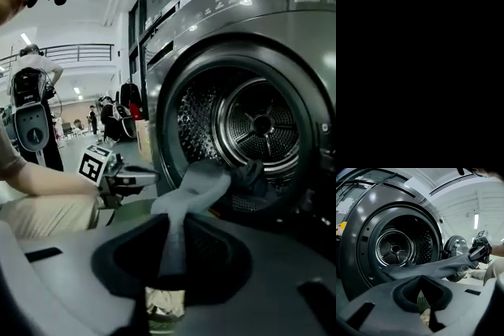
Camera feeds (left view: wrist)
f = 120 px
The distance from the camera to the drum at pixel (261,124) is 0.504 meters.
The camera sees the surface at (121,227) at a depth of 0.079 meters.
The surface at (131,134) lies at roughly 2.399 meters from the camera.
Seen from the camera, the surface at (261,55) lies at a depth of 0.118 meters.
